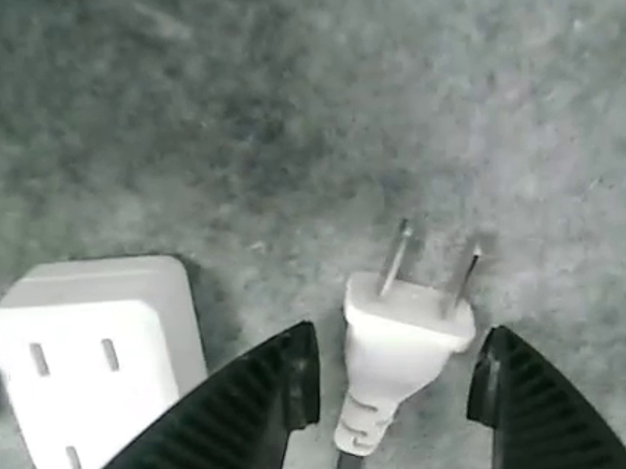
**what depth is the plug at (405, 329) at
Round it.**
Approximately 5 in.

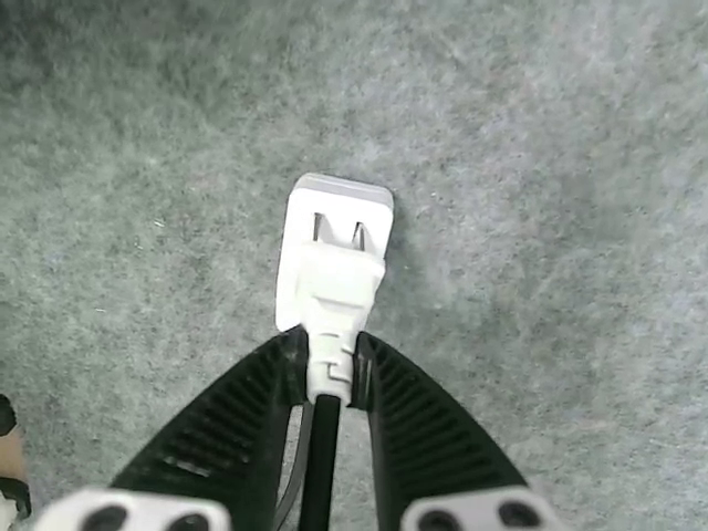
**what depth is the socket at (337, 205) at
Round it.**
Approximately 6 in.

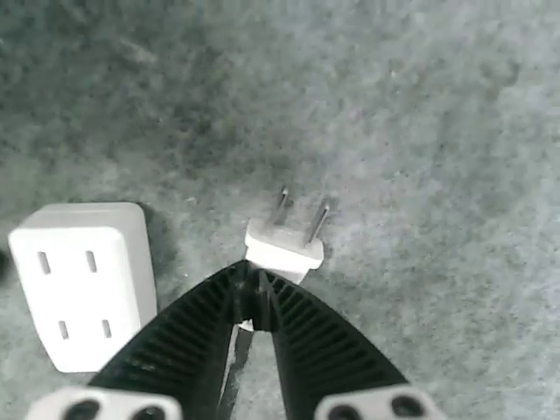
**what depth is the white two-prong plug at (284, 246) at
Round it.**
Approximately 5 in.

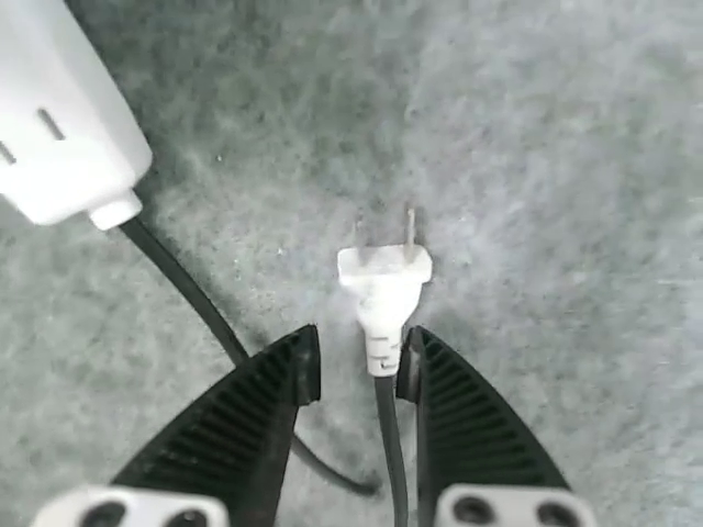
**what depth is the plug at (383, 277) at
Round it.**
Approximately 6 in.

